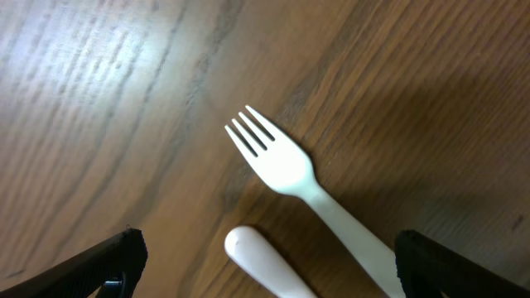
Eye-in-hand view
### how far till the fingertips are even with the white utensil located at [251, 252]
Approx. 4.7 cm.

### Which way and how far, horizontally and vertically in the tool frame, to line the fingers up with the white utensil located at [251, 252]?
Left: 0.9 cm, down: 5.5 cm.

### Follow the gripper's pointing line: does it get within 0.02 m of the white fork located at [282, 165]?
Yes

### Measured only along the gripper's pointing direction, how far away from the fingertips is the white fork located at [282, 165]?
5.6 cm.

